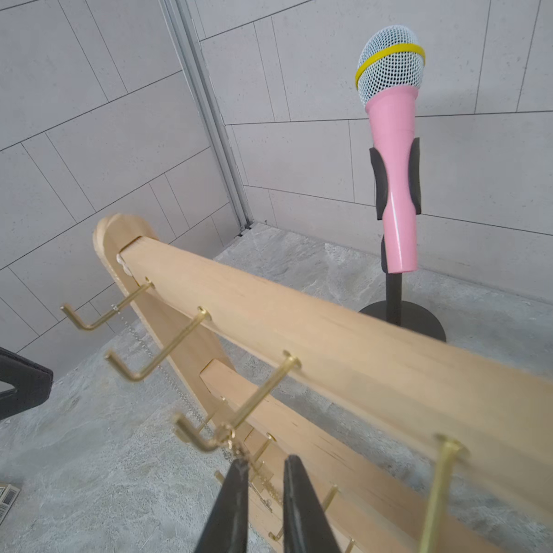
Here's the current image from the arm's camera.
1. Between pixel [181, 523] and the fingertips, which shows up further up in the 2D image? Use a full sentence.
The fingertips are further up in the 2D image.
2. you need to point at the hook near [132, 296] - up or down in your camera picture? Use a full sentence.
Pointing the TCP at the hook near [132, 296] means moving it in the image up.
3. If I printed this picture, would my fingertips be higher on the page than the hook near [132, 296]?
No.
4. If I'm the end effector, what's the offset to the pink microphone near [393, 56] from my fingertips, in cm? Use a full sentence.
My fingers reach the pink microphone near [393, 56] once I move 9.3 cm to the right, 13.2 cm up and 21.6 cm forward.
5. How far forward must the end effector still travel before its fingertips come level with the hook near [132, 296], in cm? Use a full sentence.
The forward distance from the fingertips along the approach axis to the hook near [132, 296] is 6.1 cm.
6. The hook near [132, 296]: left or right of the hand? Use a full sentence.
With the gripper as reference, the hook near [132, 296] sits to the left.
